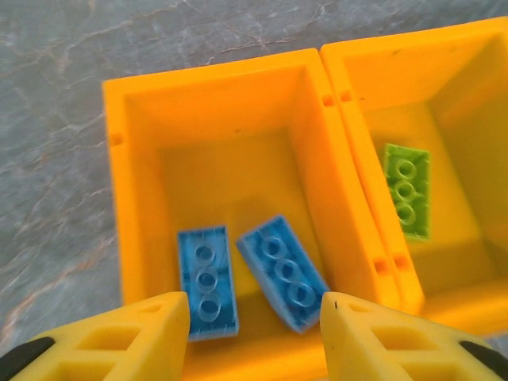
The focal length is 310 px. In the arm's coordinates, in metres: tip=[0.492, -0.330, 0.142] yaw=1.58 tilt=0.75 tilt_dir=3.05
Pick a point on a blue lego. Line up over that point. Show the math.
Blue lego: pixel (291, 283)
Going straight down, the gripper lands at: (240, 295)
Error right in the picture ≈ 0.029 m
Error up in the picture ≈ 0.007 m
Picture right, in the arm's axes = (cos(yaw), sin(yaw)) = (cos(1.58), sin(1.58)) = (-0.009, 1.000)
Picture up, in the arm's axes = (-sin(yaw), cos(yaw)) = (-1.000, -0.009)
Move = error right * picture right + error up * picture up = 0.029 * (-0.009, 1.000) + 0.007 * (-1.000, -0.009) = (-0.007, 0.029) m
New position = tip + move = (0.492, -0.330) + (-0.007, 0.029) = (0.485, -0.301) m
Distance to move = sqrt((-0.007)^2 + 0.029^2) = 0.030 m
Lined up before moving (within 0.02 m)? 0.030 >= 0.02, so no
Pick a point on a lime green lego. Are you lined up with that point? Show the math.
Lime green lego: pixel (406, 164)
Going straight down, the gripper lands at: (240, 295)
Error right in the picture ≈ 0.115 m
Error up in the picture ≈ 0.085 m
Picture right, in the arm's axes = (cos(yaw), sin(yaw)) = (cos(1.58), sin(1.58)) = (-0.009, 1.000)
Picture up, in the arm's axes = (-sin(yaw), cos(yaw)) = (-1.000, -0.009)
Move = error right * picture right + error up * picture up = 0.115 * (-0.009, 1.000) + 0.085 * (-1.000, -0.009) = (-0.086, 0.114) m
New position = tip + move = (0.492, -0.330) + (-0.086, 0.114) = (0.406, -0.216) m
Distance to move = sqrt((-0.086)^2 + 0.114^2) = 0.143 m
Lined up (within 0.02 m)? 0.143 >= 0.02, so no
